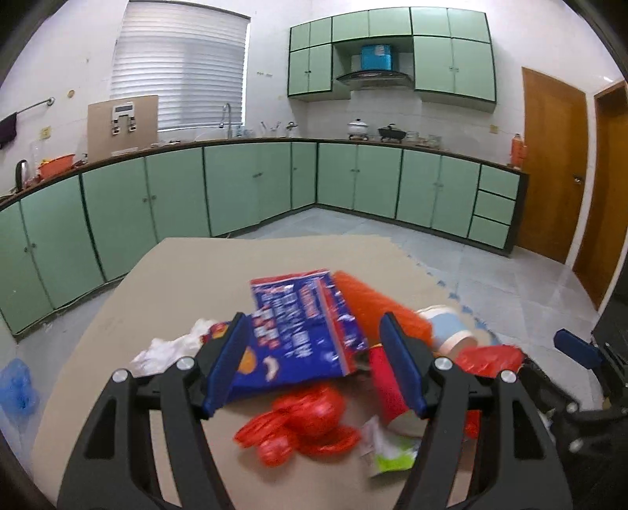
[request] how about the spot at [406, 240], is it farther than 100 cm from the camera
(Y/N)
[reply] Y
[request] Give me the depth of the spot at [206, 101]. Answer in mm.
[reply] approximately 1741 mm
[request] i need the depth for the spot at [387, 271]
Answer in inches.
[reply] approximately 16.2 in
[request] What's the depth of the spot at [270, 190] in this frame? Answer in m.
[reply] approximately 2.086 m
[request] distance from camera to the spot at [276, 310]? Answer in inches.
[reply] approximately 8.6 in
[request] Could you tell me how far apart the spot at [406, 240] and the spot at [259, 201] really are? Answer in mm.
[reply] approximately 1301 mm
